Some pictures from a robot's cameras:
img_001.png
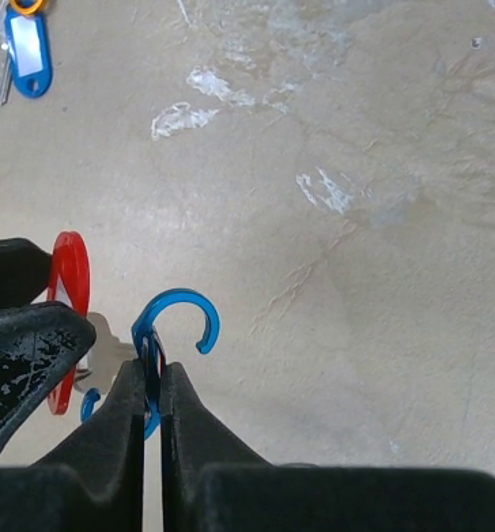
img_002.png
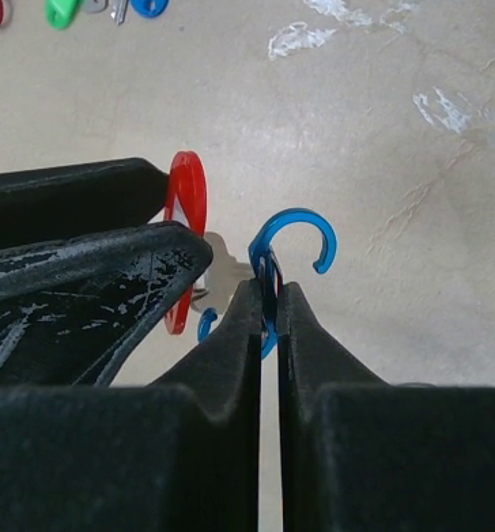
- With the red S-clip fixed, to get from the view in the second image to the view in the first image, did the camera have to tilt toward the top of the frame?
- Yes
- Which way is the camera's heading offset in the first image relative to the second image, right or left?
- Right
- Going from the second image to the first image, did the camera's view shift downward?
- No
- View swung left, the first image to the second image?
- Yes
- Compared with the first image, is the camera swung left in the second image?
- Yes
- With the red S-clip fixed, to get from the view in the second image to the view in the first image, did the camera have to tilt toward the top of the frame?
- Yes
